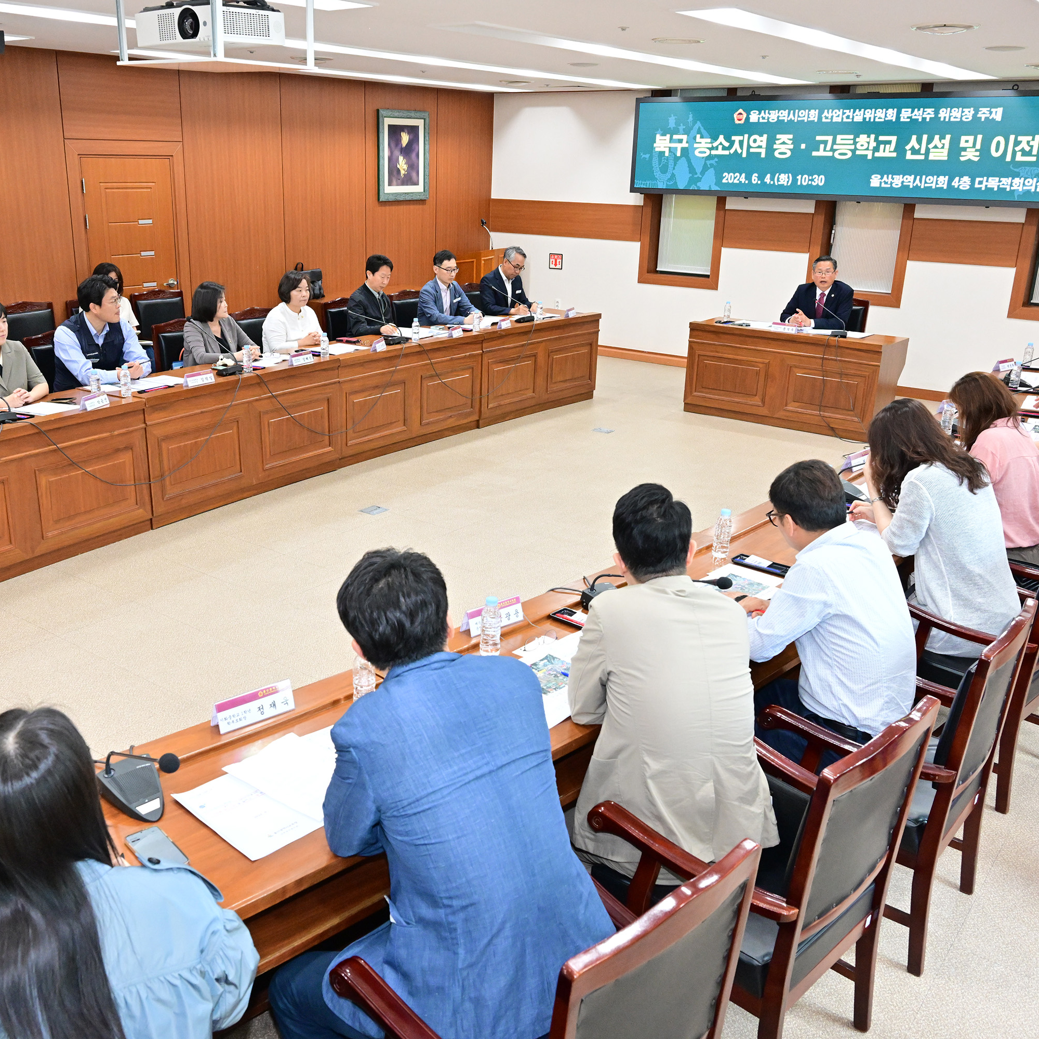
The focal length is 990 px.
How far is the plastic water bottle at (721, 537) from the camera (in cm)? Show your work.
Endpoints: (725, 508), (717, 566)
Actual size ≈ 20.5 cm
Size in the image = √((725 − 717)² + (566 − 508)²) = 59 px
Distance from the camera = focal length × actual size / size in the image = 990 × 20.5 / 59 = 344.0 cm
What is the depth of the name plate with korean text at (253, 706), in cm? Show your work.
Endpoints: (211, 721), (291, 692)
Actual size ≈ 20.2 cm
Size in the image = √((291 − 211)² + (721 − 692)²) = 85 px
Distance from the camera = focal length × actual size / size in the image = 990 × 20.2 / 85 = 235.3 cm
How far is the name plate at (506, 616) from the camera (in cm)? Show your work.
Endpoints: (461, 626), (522, 608)
Actual size ≈ 18.4 cm
Size in the image = √((522 − 461)² + (626 − 608)²) = 64 px
Distance from the camera = focal length × actual size / size in the image = 990 × 18.4 / 64 = 284.6 cm
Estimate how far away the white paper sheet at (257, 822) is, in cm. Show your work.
Endpoints: (174, 795), (322, 825)
Actual size ≈ 30.4 cm
Size in the image = √((322 − 174)² + (825 − 795)²) = 151 px
Distance from the camera = focal length × actual size / size in the image = 990 × 30.4 / 151 = 199.3 cm
